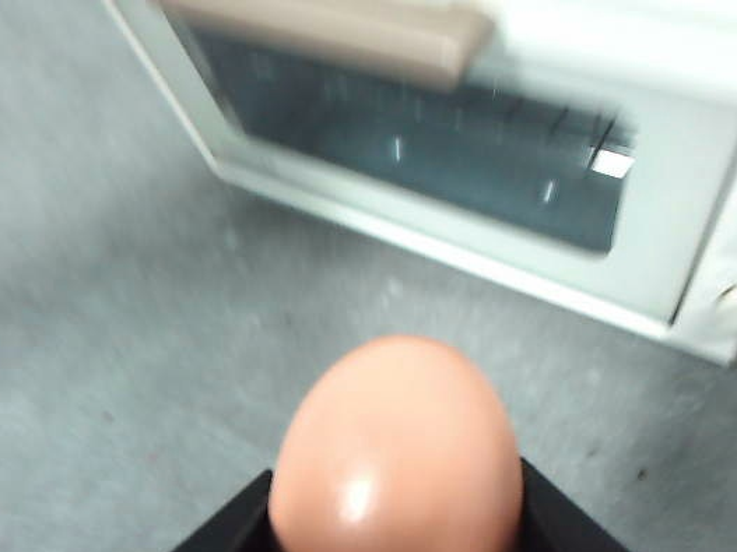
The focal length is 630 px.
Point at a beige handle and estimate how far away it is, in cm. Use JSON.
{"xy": [416, 42], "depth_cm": 19.3}
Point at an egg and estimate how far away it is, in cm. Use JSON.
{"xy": [397, 485], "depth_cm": 8.6}
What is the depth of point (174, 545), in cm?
33.7
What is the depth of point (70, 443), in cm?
37.8
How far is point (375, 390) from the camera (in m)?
0.095
